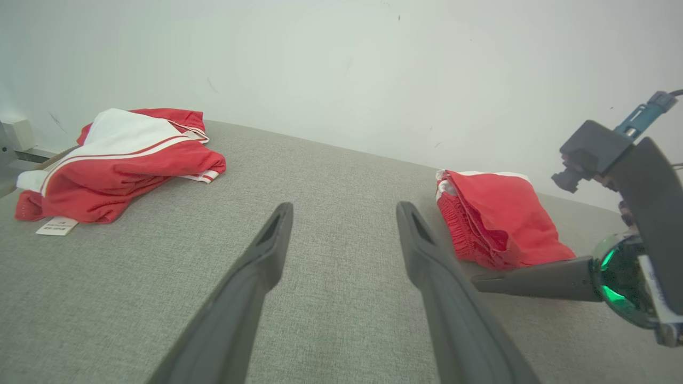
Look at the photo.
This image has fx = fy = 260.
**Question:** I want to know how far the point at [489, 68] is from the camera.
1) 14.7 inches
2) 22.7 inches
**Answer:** 2

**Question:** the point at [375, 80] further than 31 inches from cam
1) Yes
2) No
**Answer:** 2

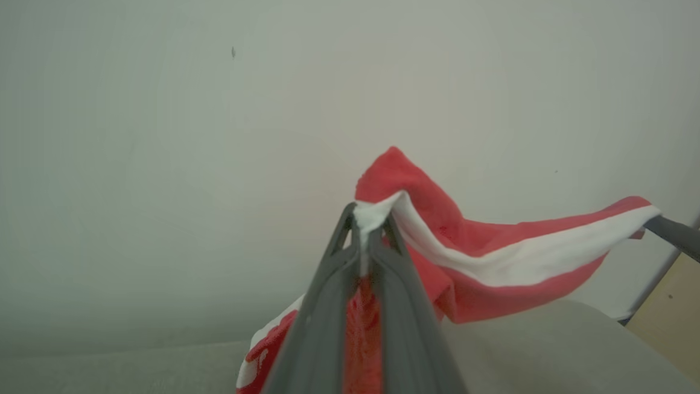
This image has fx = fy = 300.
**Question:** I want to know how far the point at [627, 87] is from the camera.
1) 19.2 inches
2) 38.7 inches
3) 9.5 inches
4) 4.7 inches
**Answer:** 1

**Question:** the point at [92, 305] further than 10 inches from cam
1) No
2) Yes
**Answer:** 2

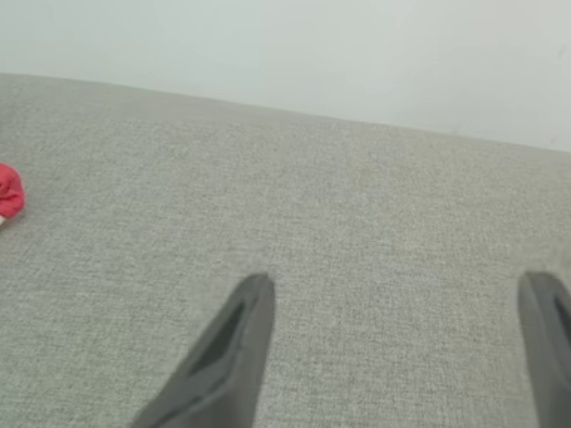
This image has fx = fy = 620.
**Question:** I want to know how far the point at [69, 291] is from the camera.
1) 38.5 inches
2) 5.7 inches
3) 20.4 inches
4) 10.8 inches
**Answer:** 4

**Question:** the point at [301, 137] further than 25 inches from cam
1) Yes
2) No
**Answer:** 2

